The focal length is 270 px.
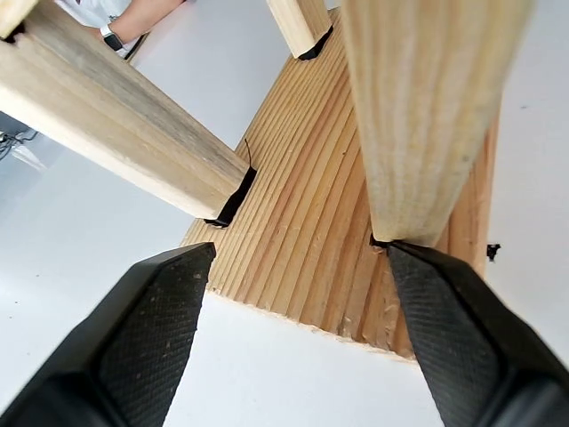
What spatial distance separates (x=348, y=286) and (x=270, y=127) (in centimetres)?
12.6

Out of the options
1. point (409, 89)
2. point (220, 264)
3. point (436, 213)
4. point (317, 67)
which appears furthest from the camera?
point (317, 67)

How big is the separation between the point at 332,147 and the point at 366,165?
0.085 m

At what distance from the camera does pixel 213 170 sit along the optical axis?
0.142 meters

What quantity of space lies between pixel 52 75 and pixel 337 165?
118 mm

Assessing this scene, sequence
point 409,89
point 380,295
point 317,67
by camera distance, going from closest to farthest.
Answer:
1. point 409,89
2. point 380,295
3. point 317,67

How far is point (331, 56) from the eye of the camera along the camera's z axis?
0.193 meters

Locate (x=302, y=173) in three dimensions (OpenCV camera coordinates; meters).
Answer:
(0.005, -0.031, 0.146)

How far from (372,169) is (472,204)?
61 millimetres

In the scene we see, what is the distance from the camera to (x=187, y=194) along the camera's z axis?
13.4 centimetres

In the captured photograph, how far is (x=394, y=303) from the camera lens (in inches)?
3.72

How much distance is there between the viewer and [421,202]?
0.227 ft

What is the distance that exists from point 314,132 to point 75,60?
4.36 inches

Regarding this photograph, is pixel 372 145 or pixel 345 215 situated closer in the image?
pixel 372 145

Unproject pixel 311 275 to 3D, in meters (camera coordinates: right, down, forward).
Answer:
(0.008, 0.019, 0.113)

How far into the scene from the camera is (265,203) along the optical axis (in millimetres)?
148

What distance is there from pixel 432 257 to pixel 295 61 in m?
0.199

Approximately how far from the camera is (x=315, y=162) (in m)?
0.146

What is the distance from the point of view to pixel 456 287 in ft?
0.200

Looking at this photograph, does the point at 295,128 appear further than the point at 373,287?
Yes

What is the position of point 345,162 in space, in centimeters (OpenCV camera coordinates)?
(2.6, -3.5, 13.6)

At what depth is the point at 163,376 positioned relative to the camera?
6.5 centimetres
